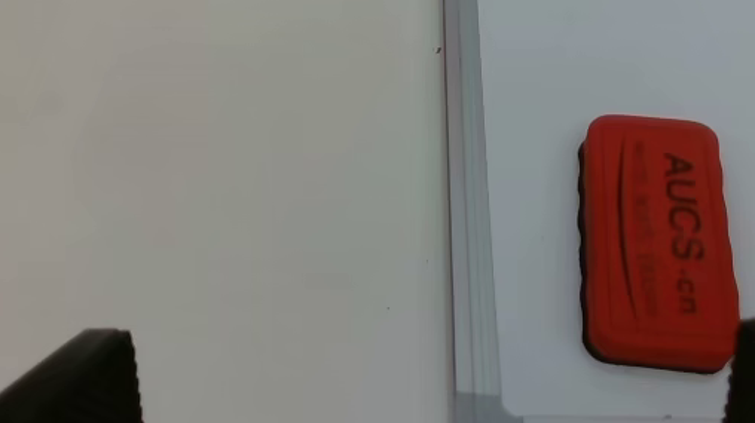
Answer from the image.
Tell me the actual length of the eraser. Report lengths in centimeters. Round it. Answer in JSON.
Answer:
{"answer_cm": 11}
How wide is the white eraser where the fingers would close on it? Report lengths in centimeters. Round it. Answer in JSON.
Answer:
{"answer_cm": null}
